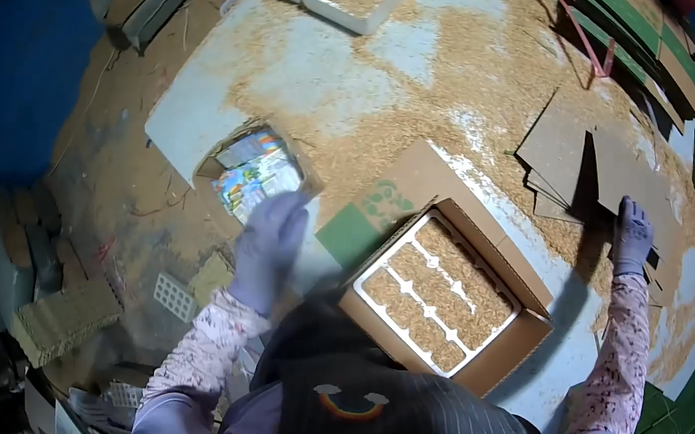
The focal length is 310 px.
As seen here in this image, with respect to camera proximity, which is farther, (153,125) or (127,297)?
(127,297)

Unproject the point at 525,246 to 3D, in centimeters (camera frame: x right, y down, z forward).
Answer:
(35.1, 6.0, 52.7)

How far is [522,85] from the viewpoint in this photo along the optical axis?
1.700ft

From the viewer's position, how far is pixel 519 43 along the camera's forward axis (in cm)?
51.1

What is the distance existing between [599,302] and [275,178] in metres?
0.749

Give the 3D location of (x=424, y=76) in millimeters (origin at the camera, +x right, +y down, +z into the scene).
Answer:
(156, -281, 555)

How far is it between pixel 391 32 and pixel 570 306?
2.311 feet

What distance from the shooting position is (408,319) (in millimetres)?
471

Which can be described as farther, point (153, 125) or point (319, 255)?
point (153, 125)

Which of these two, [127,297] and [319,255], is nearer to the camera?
[319,255]

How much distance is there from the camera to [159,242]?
1582 millimetres

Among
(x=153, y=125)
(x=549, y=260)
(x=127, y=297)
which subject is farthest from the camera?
(x=127, y=297)

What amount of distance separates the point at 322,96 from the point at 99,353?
2181mm

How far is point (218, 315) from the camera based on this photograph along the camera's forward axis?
1.066 feet

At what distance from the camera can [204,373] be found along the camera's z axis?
0.994 ft

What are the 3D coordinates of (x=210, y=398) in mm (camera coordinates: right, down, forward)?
(-170, 232, 309)

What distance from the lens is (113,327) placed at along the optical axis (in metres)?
1.619

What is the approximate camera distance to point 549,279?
51.8cm

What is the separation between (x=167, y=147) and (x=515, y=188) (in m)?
0.799

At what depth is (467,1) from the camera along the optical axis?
1.741 feet

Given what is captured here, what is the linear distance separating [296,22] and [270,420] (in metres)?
0.729

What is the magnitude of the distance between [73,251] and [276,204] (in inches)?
101.84

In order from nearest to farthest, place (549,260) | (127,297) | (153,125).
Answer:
(549,260)
(153,125)
(127,297)
